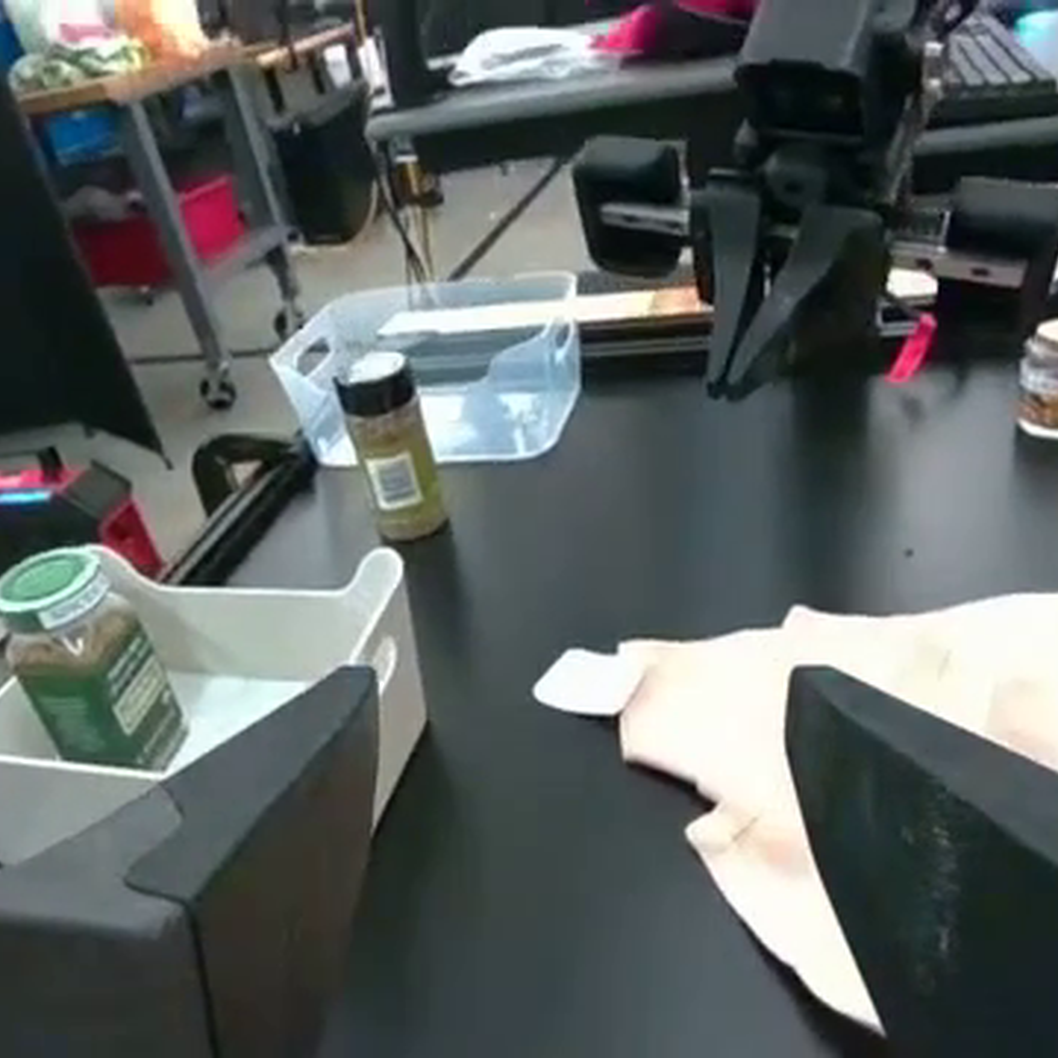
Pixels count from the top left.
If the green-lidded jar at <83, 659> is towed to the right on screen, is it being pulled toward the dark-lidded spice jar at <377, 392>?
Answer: yes
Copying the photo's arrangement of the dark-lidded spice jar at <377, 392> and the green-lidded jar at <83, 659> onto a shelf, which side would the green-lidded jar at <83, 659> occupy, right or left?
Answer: left
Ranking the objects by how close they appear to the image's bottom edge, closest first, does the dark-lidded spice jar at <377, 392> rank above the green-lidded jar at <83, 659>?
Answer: no
